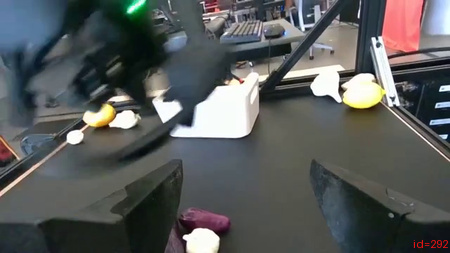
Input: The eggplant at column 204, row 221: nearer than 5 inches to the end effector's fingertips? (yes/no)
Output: No.
